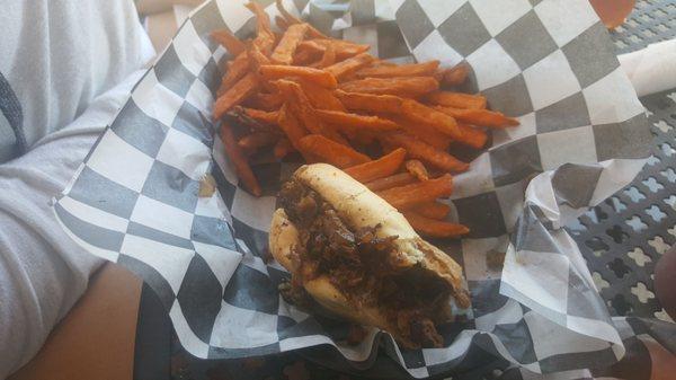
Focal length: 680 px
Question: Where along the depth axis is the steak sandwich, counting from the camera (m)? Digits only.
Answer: 0.411

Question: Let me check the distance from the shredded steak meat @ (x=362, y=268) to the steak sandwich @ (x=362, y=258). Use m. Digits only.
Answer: 0.007

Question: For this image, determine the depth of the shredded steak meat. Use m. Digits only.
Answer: 0.413

